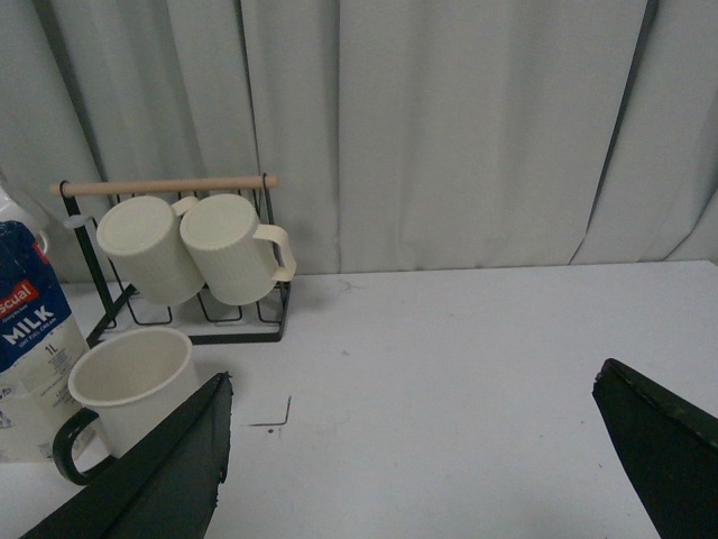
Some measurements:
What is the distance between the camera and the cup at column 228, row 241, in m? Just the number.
0.422

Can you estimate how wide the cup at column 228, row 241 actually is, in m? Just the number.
0.086

